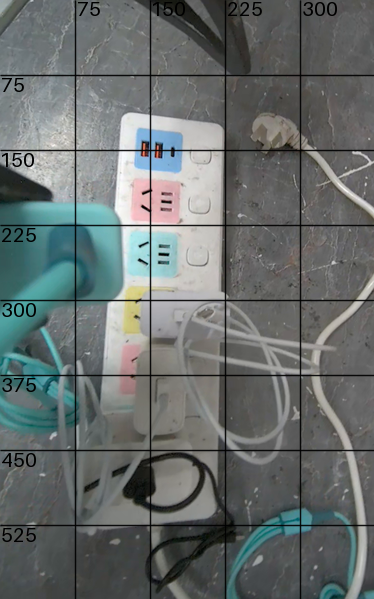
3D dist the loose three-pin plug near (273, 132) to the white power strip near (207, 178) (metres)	0.077
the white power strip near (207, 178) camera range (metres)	0.267
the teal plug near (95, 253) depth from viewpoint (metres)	0.087
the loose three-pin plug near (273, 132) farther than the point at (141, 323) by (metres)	0.073
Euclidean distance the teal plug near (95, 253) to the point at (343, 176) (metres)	0.302
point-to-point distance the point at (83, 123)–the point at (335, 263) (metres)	0.244
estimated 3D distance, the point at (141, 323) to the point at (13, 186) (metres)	0.136
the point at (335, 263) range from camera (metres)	0.308
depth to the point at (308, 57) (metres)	0.316
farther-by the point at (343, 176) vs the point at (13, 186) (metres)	0.235
